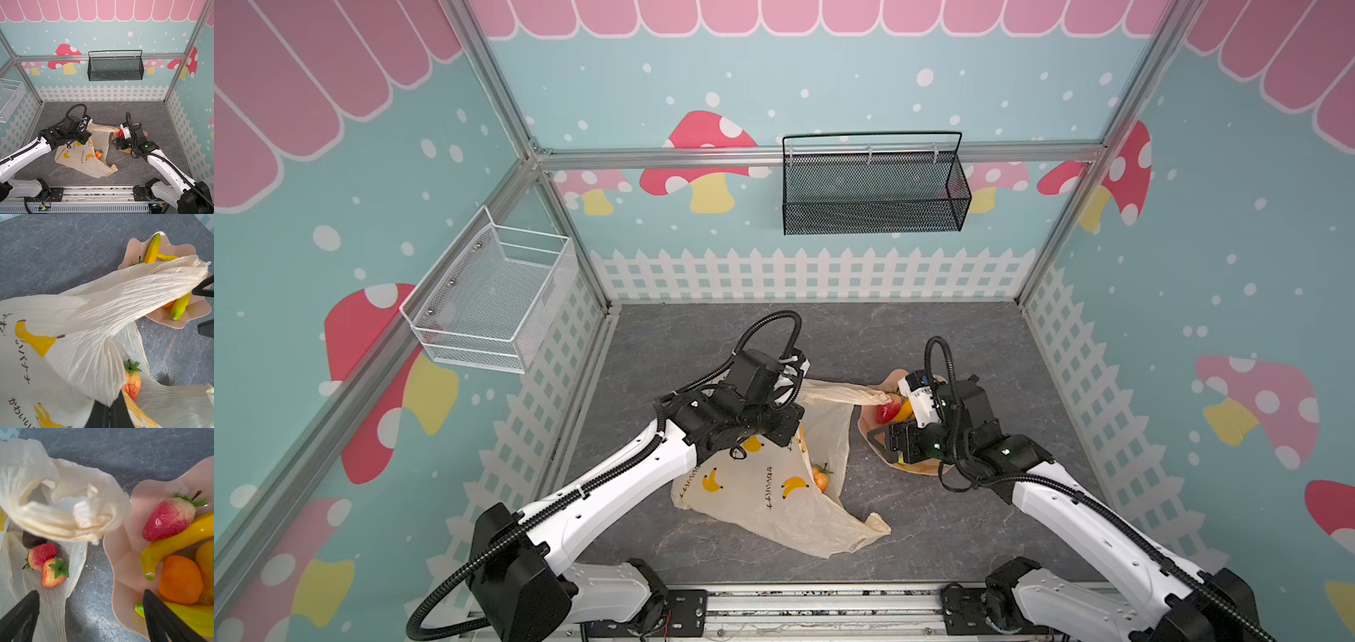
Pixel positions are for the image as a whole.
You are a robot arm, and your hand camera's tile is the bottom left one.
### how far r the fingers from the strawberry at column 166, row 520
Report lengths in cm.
roughly 14.3 cm

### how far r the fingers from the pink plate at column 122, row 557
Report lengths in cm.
roughly 11.9 cm

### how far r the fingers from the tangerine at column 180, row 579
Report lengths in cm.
roughly 12.7 cm

